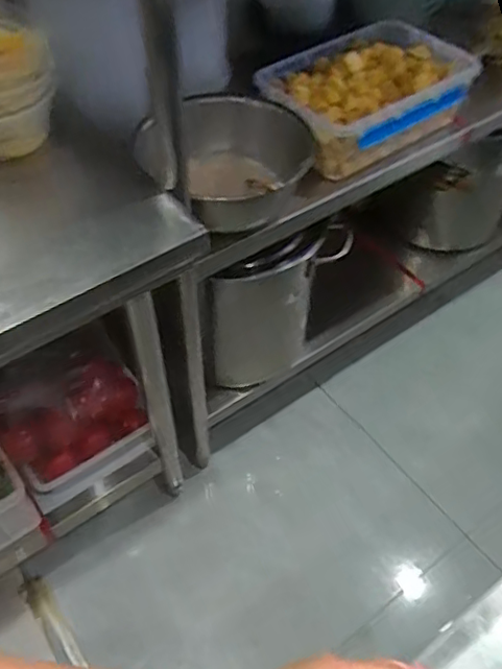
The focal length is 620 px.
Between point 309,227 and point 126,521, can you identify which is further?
point 126,521

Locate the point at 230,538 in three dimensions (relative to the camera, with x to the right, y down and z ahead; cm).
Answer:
(-4.8, 46.7, 140.0)

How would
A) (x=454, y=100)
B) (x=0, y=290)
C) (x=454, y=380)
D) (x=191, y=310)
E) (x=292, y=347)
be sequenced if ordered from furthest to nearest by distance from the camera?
(x=454, y=380) > (x=292, y=347) > (x=454, y=100) > (x=191, y=310) > (x=0, y=290)

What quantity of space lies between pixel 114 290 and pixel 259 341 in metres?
0.56

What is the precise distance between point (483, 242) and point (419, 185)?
0.28 metres

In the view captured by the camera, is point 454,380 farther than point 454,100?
Yes

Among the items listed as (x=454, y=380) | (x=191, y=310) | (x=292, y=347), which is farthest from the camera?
(x=454, y=380)

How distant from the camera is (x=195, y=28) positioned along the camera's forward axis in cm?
97.3

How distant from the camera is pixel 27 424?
1.13 m

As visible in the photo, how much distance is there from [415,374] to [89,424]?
0.86 m

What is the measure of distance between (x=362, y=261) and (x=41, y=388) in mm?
982

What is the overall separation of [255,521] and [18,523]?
536 mm

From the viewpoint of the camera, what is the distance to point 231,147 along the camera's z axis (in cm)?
105.6

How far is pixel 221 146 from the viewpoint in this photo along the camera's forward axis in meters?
1.04

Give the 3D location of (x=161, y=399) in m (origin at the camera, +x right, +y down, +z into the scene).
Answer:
(-0.175, 0.126, 1.191)

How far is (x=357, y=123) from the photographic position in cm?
105.3

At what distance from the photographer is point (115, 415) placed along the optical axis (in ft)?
3.98

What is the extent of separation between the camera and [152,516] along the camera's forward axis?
139.3 centimetres

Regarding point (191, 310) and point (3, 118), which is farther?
point (191, 310)

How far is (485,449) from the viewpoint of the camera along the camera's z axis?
1.48m

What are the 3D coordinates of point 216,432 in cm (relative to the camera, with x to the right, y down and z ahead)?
(-8.5, 24.3, 151.6)

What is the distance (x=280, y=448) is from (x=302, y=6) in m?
0.94

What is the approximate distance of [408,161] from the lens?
116.6 cm
